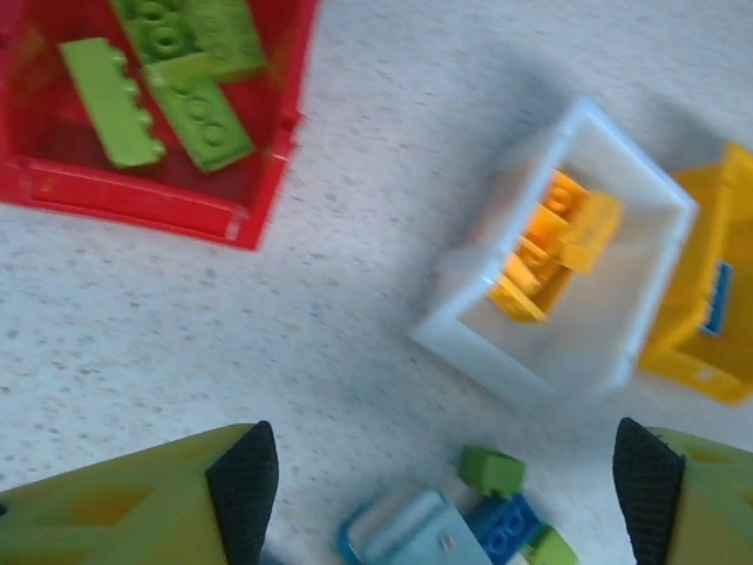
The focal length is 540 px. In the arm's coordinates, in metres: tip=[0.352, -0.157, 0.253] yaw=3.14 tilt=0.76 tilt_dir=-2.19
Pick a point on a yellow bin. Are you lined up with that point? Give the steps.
Yellow bin: pixel (742, 340)
Going straight down, the gripper lands at: (249, 361)
Gap right in the image ≈ 0.388 m
Gap up in the image ≈ 0.008 m
Image right, in the arm's axes = (cos(yaw), sin(yaw)) = (cos(3.14), sin(3.14)) = (-1.000, 0.002)
Image up, in the arm's axes = (-sin(yaw), cos(yaw)) = (-0.002, -1.000)
Move = gap right * image right + gap up * image up = 0.388 * (-1.000, 0.002) + 0.008 * (-0.002, -1.000) = (-0.388, -0.007) m
New position = tip + move = (0.352, -0.157) + (-0.388, -0.007) = (-0.036, -0.164) m
Length of the move = sqrt((-0.388)^2 + (-0.007)^2) = 0.388 m
Lined up (within 0.02 m)? 0.388 >= 0.02, so no
